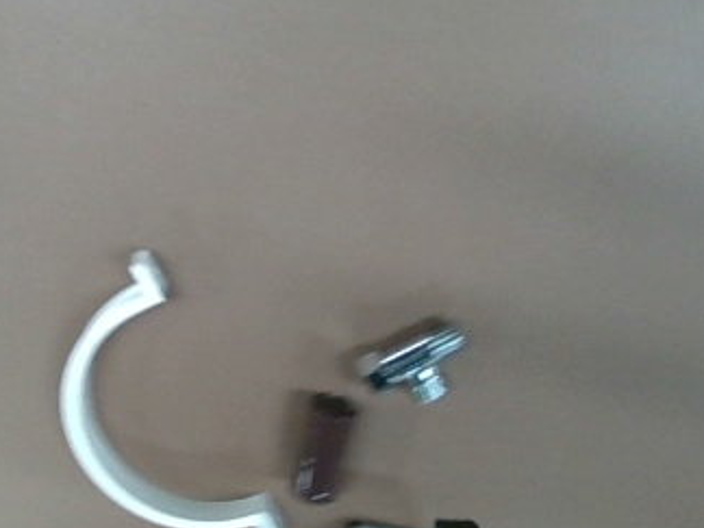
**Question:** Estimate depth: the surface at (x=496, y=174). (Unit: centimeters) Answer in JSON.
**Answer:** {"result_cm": 48.3}

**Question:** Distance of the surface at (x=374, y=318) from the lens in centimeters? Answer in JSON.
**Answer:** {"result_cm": 50.5}

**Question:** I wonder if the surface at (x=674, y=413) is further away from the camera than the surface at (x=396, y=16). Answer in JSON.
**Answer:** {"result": true}

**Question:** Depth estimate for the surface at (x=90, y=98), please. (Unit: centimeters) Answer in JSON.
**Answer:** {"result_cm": 45.8}

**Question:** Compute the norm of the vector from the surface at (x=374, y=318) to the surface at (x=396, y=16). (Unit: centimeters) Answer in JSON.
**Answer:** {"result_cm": 17.2}

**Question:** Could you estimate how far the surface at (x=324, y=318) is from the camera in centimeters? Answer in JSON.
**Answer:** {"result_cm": 50.4}

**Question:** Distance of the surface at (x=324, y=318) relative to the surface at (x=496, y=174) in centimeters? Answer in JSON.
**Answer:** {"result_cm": 12.8}

